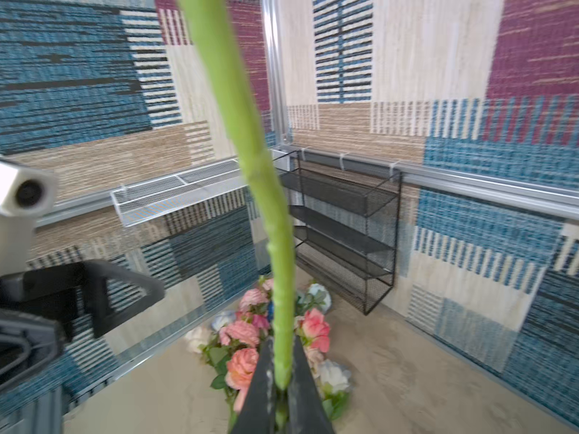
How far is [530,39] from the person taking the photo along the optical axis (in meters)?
0.34

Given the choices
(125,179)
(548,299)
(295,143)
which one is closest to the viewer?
(548,299)

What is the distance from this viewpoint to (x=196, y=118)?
609 millimetres

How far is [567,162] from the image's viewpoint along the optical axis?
0.36 m

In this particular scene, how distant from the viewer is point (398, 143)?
528mm

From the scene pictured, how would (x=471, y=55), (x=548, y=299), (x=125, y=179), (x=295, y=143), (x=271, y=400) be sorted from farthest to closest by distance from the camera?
(x=295, y=143) > (x=125, y=179) > (x=548, y=299) > (x=471, y=55) > (x=271, y=400)

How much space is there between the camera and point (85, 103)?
18.22 inches

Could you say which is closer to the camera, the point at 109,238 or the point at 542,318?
the point at 542,318

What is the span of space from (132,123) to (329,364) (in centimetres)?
64.0

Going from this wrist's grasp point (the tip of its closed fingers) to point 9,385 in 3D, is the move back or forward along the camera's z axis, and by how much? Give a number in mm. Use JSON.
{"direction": "forward", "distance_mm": 18}

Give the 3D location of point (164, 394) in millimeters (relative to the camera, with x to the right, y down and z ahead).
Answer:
(-279, 369, 538)

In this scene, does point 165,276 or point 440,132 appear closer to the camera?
point 440,132

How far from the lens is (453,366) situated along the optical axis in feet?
1.78

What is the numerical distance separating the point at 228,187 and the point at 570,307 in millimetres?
693

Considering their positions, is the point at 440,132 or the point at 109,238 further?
the point at 109,238

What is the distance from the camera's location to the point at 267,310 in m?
0.64

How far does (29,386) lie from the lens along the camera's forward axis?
53.4 centimetres

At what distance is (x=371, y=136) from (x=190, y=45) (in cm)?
46.1

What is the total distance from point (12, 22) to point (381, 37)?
63.4 centimetres

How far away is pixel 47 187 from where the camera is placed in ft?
0.58

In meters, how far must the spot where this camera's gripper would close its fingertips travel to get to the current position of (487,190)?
0.45

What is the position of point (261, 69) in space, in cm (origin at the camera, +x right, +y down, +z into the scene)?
(-8.1, -39.2, 68.9)

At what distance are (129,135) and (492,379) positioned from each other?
90.6 cm

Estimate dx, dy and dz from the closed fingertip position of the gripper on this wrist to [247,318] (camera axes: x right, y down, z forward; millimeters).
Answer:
(-97, 177, 487)

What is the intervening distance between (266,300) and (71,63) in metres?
0.63

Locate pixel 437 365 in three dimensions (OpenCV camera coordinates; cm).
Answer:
(32.1, 30.3, 54.8)

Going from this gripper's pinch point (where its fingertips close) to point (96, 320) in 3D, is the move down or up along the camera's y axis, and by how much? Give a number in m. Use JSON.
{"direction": "down", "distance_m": 0.038}
